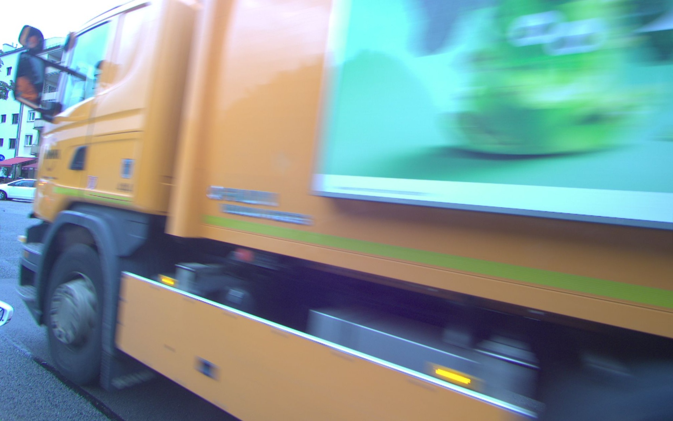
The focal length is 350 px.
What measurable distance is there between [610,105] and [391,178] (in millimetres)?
786

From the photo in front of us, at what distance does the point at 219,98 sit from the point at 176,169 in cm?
52

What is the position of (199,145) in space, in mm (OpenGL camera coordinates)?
(-881, 456, -2193)

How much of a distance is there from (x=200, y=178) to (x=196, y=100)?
0.46m

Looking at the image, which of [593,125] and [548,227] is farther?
[548,227]

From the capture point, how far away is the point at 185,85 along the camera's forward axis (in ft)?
7.22

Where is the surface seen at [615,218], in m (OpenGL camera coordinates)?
(0.83, 0.00, -1.04)

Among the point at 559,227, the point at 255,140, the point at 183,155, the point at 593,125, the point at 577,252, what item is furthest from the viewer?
the point at 183,155

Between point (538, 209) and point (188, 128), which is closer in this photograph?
point (538, 209)

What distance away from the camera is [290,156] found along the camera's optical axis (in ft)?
6.01

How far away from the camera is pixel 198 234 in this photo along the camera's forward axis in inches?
101

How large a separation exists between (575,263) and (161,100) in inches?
95.5

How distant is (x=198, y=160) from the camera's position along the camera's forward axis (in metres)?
2.18

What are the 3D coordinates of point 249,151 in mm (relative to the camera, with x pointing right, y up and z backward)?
(-457, 338, -1785)

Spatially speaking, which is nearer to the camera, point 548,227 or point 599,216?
point 599,216

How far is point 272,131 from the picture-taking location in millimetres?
1715

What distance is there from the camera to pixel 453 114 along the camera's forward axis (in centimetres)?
119

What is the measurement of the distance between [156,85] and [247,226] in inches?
49.1

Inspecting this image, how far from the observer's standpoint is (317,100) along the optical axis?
1.73 m

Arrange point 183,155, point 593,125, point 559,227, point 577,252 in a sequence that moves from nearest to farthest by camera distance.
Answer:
point 559,227, point 593,125, point 577,252, point 183,155

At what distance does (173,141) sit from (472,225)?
1.88 m

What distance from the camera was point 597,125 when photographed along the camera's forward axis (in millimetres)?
1104

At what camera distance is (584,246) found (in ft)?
3.84
